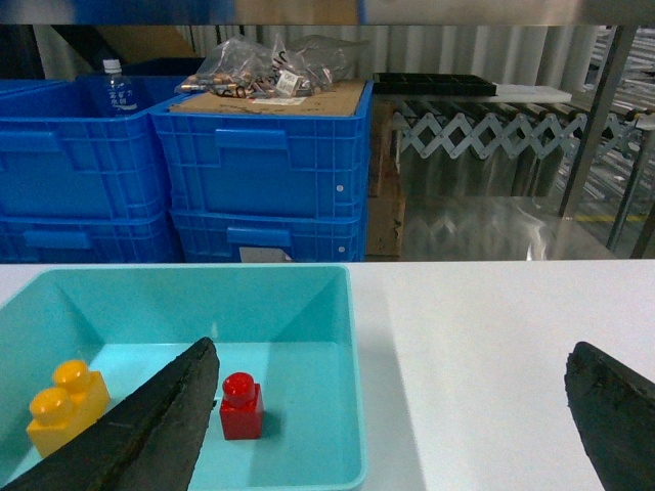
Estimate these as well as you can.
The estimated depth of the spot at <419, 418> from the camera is 38.4 cm.
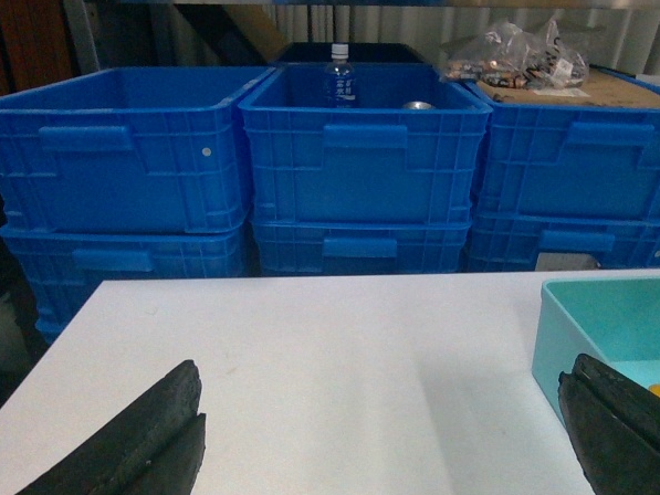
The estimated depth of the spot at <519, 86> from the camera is 74.6 cm.
